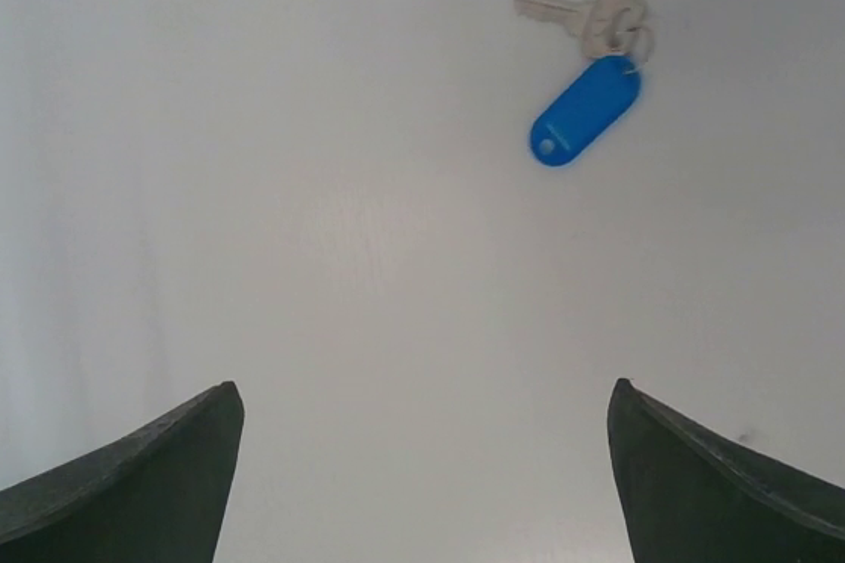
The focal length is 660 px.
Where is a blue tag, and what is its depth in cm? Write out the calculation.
Pixel: (595, 100)
Opposite edges: (537, 158), (633, 62)
Size in the image = √((633 − 537)² + (158 − 62)²) = 136 px
Actual size ≈ 4.9 cm
Depth = focal length × actual size ÷ size in the image = 660 × 4.9 ÷ 136 = 23.8 cm
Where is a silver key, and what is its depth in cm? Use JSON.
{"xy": [600, 21], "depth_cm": 24.6}
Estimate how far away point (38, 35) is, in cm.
43.6
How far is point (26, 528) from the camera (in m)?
0.073
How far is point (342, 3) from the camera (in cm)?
30.8
